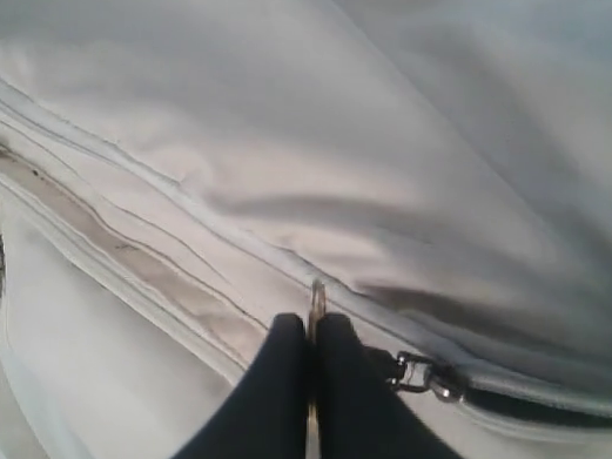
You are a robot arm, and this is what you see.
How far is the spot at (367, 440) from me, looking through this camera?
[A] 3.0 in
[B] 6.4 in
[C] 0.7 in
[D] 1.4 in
[A] 3.0 in
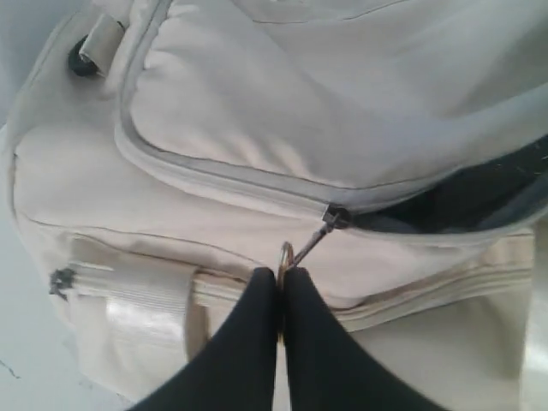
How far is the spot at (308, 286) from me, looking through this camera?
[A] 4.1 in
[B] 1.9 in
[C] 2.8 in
[A] 4.1 in
